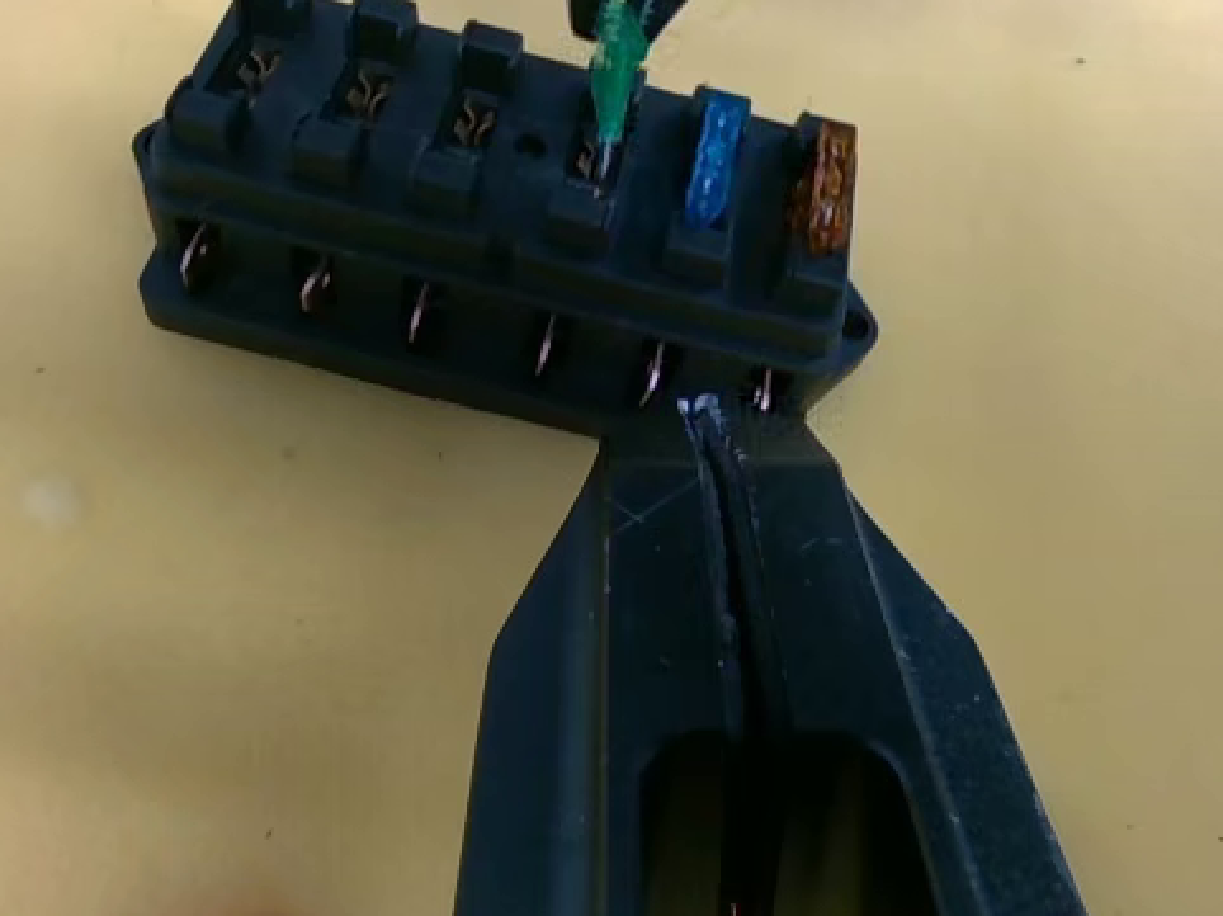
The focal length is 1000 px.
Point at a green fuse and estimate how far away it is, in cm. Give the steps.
Position in the image: (615, 67)
Edges: (600, 147), (628, 5)
Apparent size = √((628 - 600)² + (147 - 5)²) = 145 px
True size ≈ 1.8 cm
Depth = focal length · true size / apparent size = 1000 · 1.8 / 145 = 12.4 cm
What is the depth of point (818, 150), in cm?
13.0
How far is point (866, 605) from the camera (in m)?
0.065
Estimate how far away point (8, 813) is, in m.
0.107
